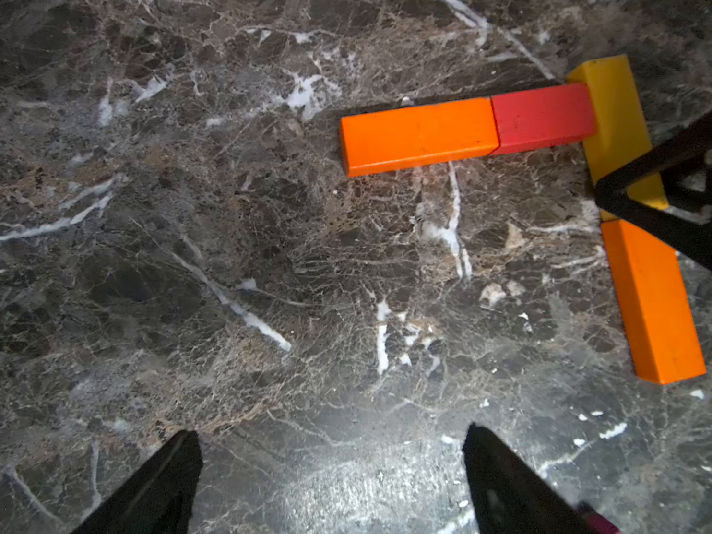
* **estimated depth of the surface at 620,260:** 208 mm
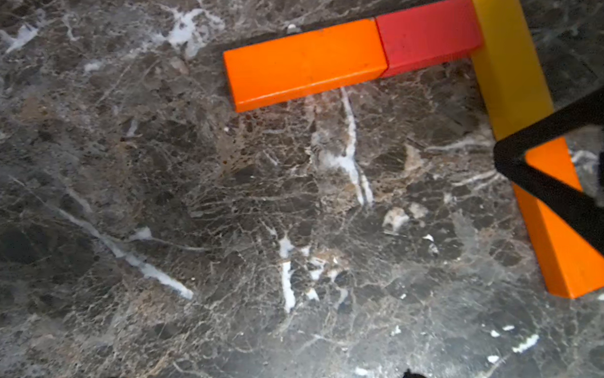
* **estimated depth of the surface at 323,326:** 188 mm
